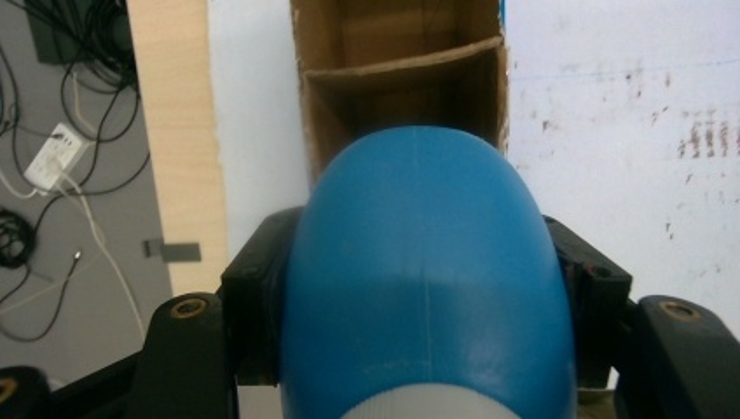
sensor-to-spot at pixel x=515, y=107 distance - 32.8 centimetres.
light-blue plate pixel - Not visible.
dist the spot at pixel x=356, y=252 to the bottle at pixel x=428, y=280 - 1.4 centimetres.
